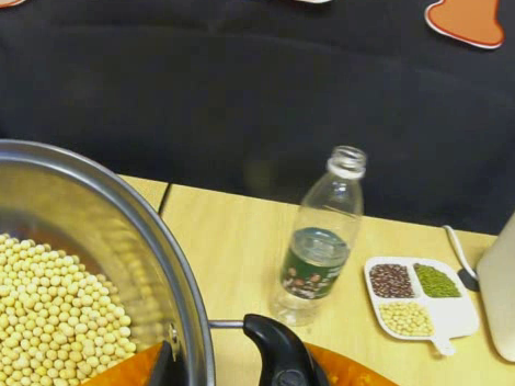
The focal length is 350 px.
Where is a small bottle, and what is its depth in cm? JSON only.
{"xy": [330, 209], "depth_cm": 27.7}
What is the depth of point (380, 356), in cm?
31.3
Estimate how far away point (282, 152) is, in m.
0.627
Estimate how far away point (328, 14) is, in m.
0.464
